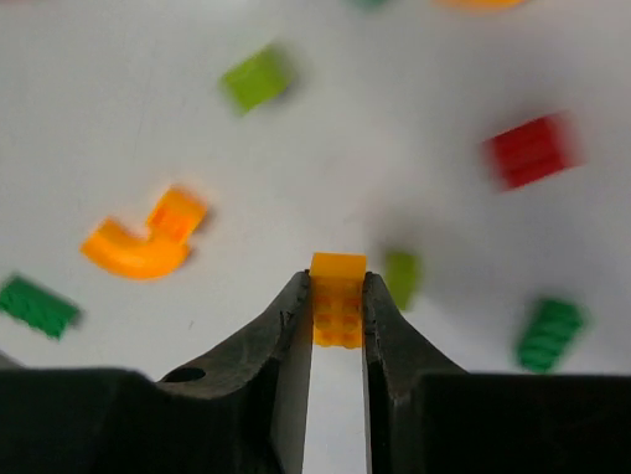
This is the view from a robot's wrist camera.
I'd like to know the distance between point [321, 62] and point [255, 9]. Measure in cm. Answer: 2.5 centimetres.
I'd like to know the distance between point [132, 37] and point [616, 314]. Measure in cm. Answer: 20.3 centimetres.
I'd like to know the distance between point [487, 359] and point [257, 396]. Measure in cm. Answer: 16.9 centimetres.
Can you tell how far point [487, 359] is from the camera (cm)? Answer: 20.8 centimetres.
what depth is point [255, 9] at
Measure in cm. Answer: 14.7 centimetres.
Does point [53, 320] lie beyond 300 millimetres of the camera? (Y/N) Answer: N.
